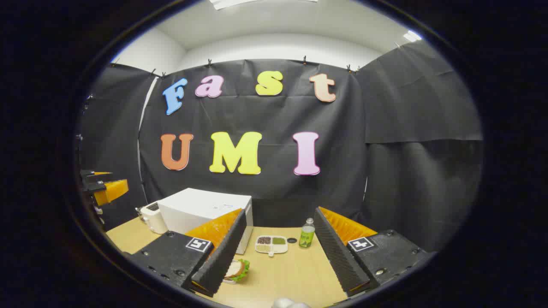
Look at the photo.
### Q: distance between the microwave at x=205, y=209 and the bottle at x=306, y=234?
0.445 m

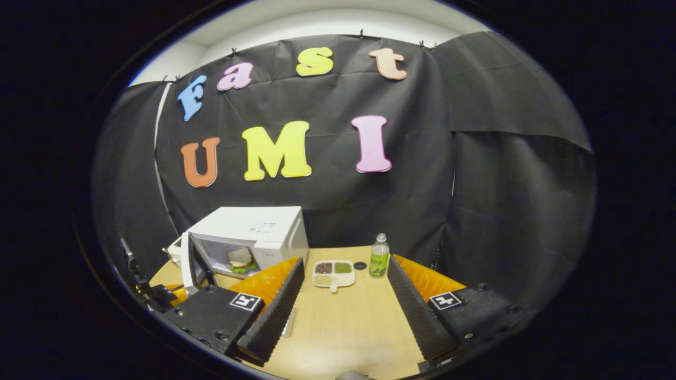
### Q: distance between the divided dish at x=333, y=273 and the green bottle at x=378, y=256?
0.202 m

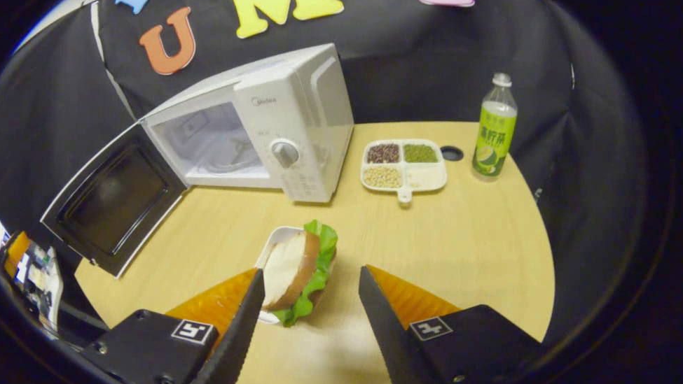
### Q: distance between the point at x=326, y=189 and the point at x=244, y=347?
0.289 m

